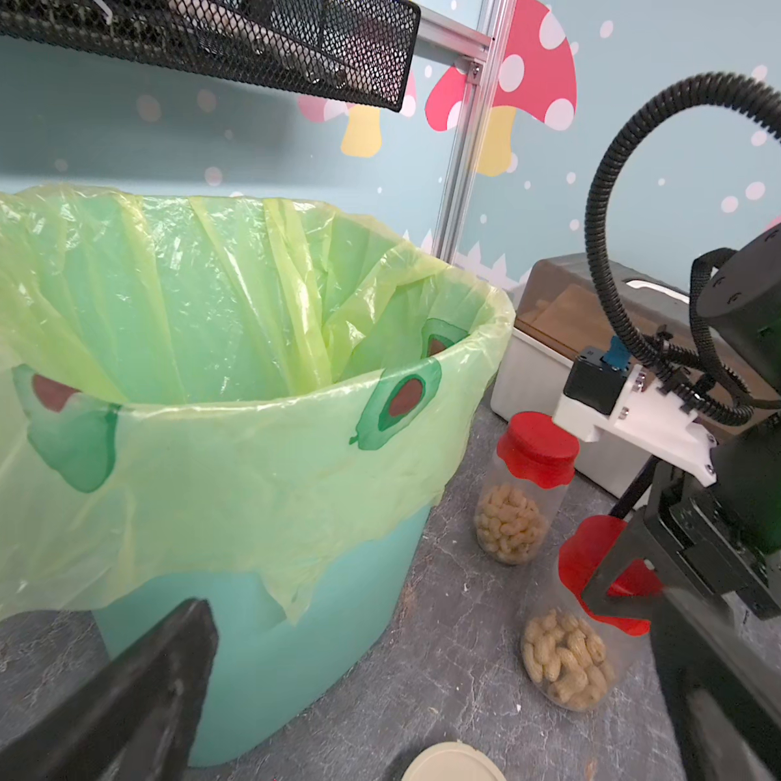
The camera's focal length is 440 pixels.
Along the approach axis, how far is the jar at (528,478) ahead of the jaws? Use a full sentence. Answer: The jar at (528,478) lies ahead of the gripper tips, along the gripper axis, by 23.7 cm.
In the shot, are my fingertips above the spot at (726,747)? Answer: Yes.
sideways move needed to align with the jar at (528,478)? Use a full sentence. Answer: The TCP must translate sideways to align with the jar at (528,478), by 8.7 cm to the right.
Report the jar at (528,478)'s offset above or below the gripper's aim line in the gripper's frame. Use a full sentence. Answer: The up/down move of the end effector in its own frame that lines it up with the jar at (528,478) is 15.4 cm down.
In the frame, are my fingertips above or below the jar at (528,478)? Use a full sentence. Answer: The fingertips appear below the jar at (528,478) in the frame.
